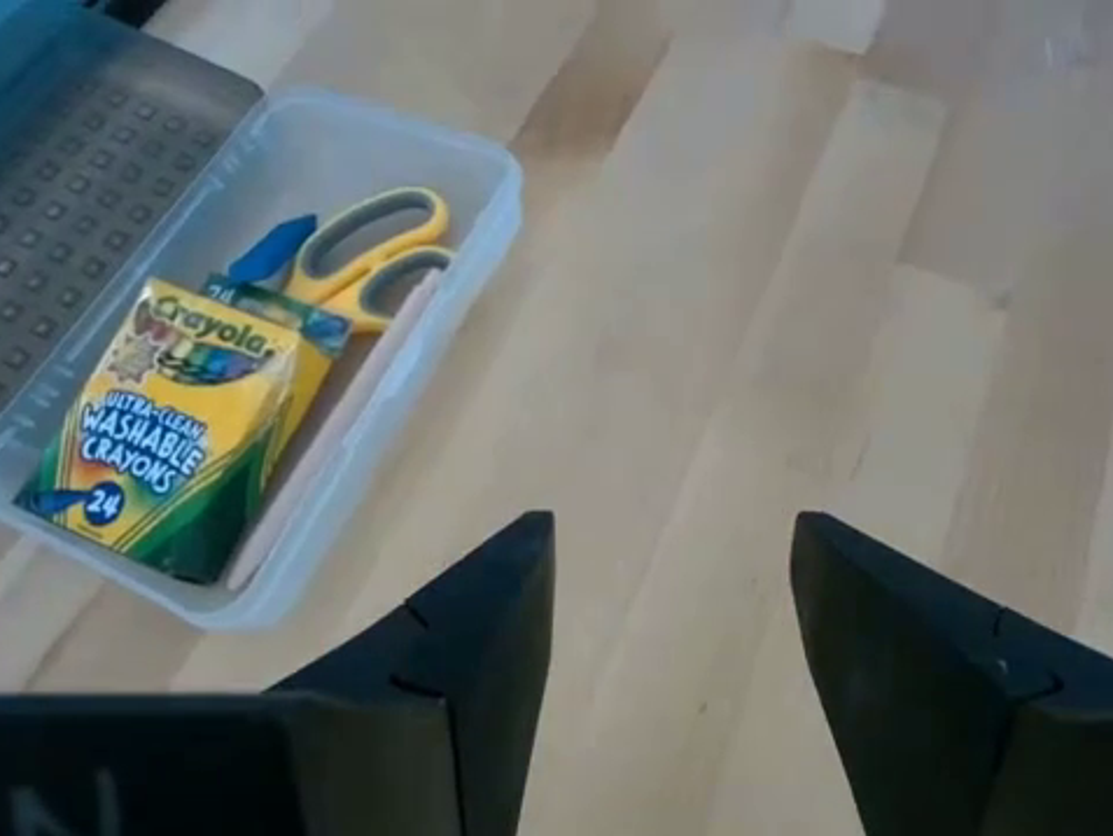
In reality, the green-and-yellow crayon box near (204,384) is 7.6 cm wide.
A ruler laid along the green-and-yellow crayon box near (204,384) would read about 11.9 cm.
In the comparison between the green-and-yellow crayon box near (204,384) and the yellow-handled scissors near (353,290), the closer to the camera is the green-and-yellow crayon box.
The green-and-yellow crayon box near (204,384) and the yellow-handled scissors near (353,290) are 7.4 cm apart.
